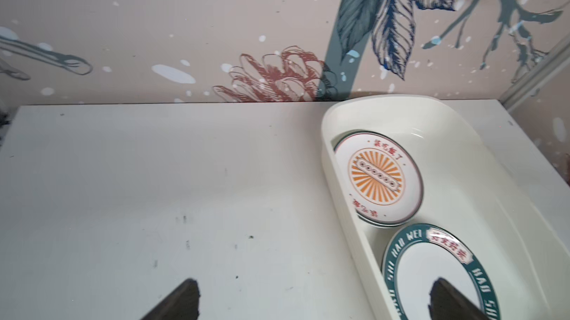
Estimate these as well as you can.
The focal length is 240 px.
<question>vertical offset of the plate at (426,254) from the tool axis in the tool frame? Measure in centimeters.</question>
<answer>down 22.0 cm</answer>
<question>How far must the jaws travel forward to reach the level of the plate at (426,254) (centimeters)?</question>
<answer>21.3 cm</answer>
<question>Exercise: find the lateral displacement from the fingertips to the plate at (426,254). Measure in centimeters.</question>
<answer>right 18.3 cm</answer>
